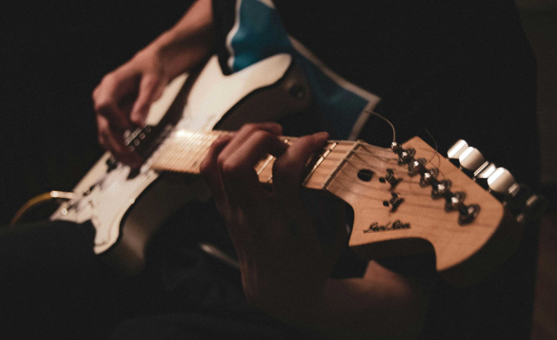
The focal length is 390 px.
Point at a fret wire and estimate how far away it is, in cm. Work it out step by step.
Pixel: (318, 162)
Edge pixels: (302, 185), (334, 142)
Span in pixels = √((334 − 302)² + (185 − 142)²) = 54 px
Physical span ≈ 3.9 cm
Distance from the camera = focal length × physical span ÷ span in pixels = 390 × 3.9 ÷ 54 = 28.2 cm
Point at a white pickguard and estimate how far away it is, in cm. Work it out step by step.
Pixel: (194, 117)
Edge pixels: (73, 221), (285, 54)
Span in pixels = √((285 − 73)² + (221 − 54)²) = 270 px
Physical span ≈ 31.1 cm
Distance from the camera = focal length × physical span ÷ span in pixels = 390 × 31.1 ÷ 270 = 44.9 cm
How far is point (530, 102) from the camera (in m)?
0.29
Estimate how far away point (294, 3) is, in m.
0.43
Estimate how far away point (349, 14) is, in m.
0.38
